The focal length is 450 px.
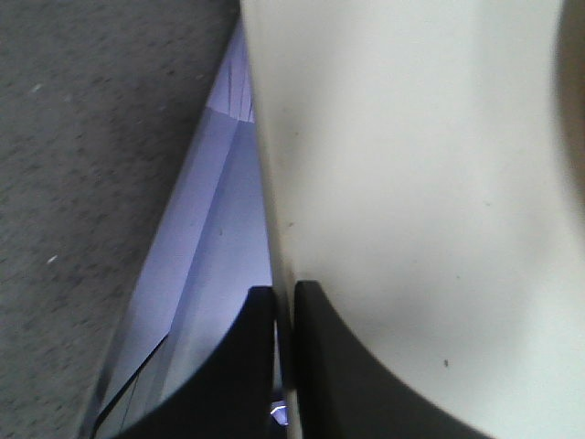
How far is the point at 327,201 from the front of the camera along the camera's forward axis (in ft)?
0.47

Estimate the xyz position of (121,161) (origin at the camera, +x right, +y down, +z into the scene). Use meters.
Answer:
(-0.096, -0.023, 0.270)

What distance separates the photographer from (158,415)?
0.06 meters

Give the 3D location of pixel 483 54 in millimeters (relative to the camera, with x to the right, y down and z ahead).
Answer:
(67, -48, 150)

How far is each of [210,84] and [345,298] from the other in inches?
7.37

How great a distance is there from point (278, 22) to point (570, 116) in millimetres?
99

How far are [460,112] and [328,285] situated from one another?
7.2 centimetres

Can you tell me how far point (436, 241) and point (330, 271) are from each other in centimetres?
3.7

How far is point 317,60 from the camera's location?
0.15m

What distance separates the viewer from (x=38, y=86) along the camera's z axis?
0.892 ft

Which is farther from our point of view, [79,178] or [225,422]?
[79,178]

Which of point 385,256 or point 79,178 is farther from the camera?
point 79,178

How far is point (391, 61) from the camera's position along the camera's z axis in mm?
151

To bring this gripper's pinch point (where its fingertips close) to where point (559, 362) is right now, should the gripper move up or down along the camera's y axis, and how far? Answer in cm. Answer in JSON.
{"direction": "down", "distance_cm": 2.3}

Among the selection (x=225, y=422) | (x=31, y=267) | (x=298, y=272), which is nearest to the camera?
(x=225, y=422)

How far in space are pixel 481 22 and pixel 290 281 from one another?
0.10 metres

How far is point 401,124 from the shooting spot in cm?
15.0

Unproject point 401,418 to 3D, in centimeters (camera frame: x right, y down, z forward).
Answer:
(1.7, 3.0, 6.3)

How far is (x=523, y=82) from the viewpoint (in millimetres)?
149

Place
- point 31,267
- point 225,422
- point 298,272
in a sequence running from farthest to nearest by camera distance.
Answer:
point 31,267 > point 298,272 > point 225,422

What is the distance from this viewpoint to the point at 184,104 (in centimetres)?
28.2

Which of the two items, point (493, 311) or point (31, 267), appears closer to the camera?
point (493, 311)

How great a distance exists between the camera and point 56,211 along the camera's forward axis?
25.9 centimetres

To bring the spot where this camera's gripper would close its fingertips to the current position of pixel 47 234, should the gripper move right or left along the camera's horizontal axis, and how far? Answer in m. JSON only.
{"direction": "left", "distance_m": 0.132}

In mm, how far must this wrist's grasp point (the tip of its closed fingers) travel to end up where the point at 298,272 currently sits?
20

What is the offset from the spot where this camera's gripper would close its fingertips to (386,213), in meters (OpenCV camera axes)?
(0.033, -0.026, 0.024)
